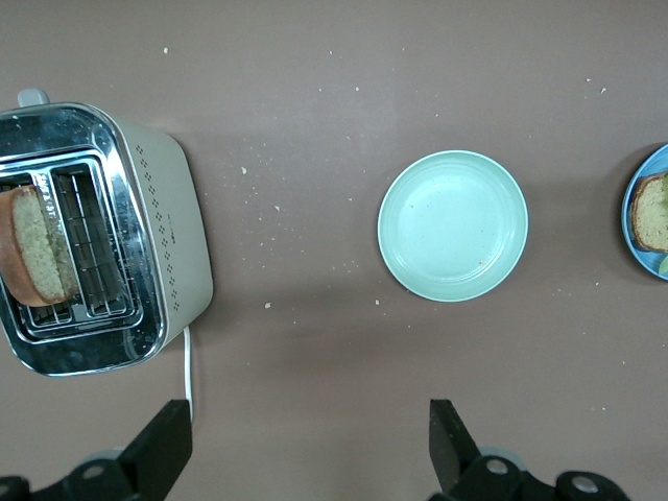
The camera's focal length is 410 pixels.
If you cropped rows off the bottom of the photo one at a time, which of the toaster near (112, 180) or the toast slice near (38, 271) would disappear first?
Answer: the toast slice
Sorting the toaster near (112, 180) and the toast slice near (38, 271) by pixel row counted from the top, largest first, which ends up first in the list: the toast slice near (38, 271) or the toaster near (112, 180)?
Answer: the toast slice
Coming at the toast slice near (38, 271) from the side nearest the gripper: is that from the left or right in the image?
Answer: right
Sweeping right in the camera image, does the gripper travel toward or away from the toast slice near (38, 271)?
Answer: away from
